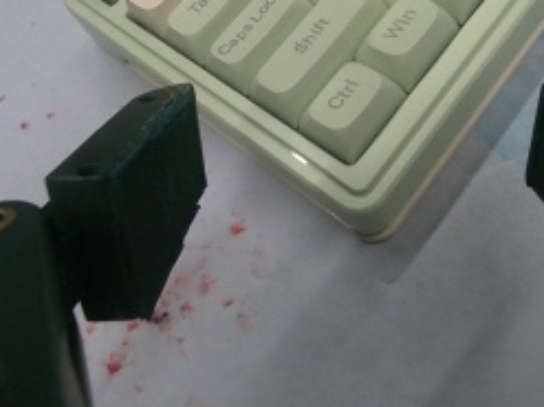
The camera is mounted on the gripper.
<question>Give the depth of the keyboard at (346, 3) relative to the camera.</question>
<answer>From the lens, the keyboard at (346, 3) is about 12.6 centimeters away.</answer>
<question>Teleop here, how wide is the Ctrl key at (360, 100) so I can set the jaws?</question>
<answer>The real-world width of the Ctrl key at (360, 100) is close to 1.7 centimeters.</answer>
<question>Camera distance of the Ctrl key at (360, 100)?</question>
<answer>The camera is separated from the Ctrl key at (360, 100) by 11.3 centimeters.</answer>
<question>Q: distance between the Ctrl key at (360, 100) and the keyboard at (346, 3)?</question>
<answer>The distance of the Ctrl key at (360, 100) from the keyboard at (346, 3) is about 3.0 centimeters.</answer>
